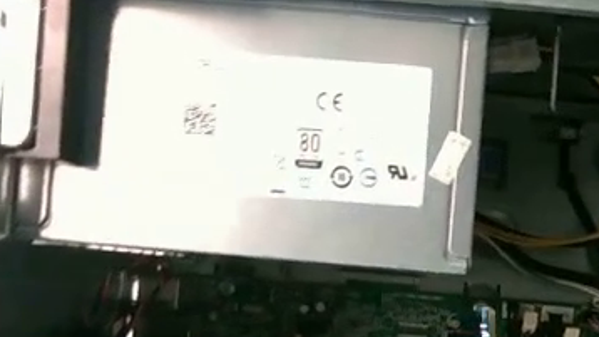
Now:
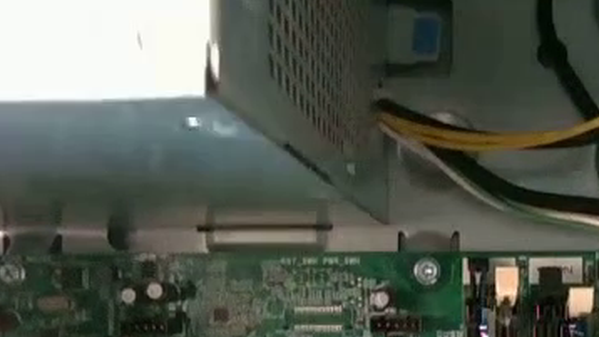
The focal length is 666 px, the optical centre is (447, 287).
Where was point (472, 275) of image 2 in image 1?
[508, 313]
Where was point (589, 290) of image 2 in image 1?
[577, 329]
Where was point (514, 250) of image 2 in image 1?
[533, 299]
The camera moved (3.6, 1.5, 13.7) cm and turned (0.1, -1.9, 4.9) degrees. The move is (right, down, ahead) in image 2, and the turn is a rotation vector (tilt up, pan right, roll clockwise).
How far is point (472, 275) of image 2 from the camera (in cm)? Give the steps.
Same point in image 1: (508, 313)
Lens distortion: small
With the camera's turn undone = (508, 313) rotated by (-0.1, 1.9, -4.9) degrees = (532, 308)
Shift in x = 532 - 472 = 60 px
Pixels from centre = 532 - 447 = 85 px
Depth = (focal length × move right - pixels from centre × move ahead) / shift = (666 × 3.6 - 85 × 13.7) / 60 = (2397.6 - 1164.5) / 60 = 1233.1 / 60 = 20.6 cm
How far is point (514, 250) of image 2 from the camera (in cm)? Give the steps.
Same point in image 1: (533, 299)
Lens distortion: small
With the camera's turn undone = (533, 299) rotated by (-0.1, 1.9, -4.9) degrees = (556, 292)
Shift in x = 556 - 514 = 42 px
Pixels from centre = 556 - 447 = 109 px
Depth = (focal length × move right - pixels from centre × move ahead) / shift = (666 × 3.6 - 109 × 13.7) / 42 = (2397.6 - 1493.3) / 42 = 904.3 / 42 = 21.5 cm
